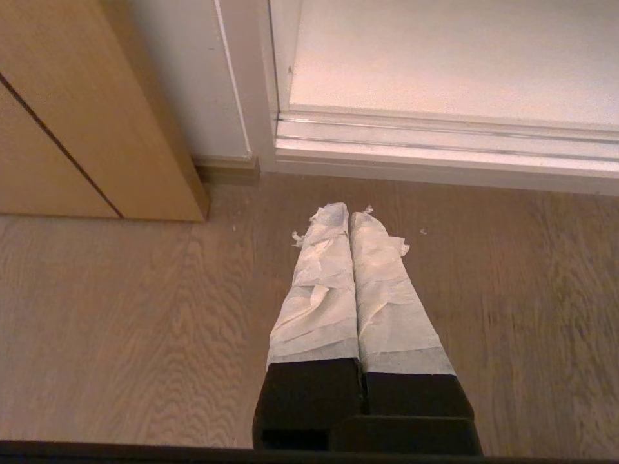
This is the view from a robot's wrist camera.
From the viewpoint of this photo, point (552,251) is seventy-nine centimetres away.
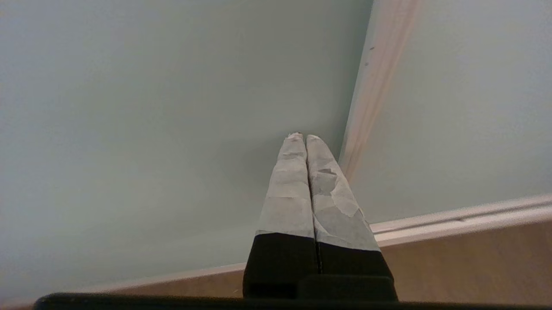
From the viewpoint of this photo, point (519,246) is seventy-five centimetres away.
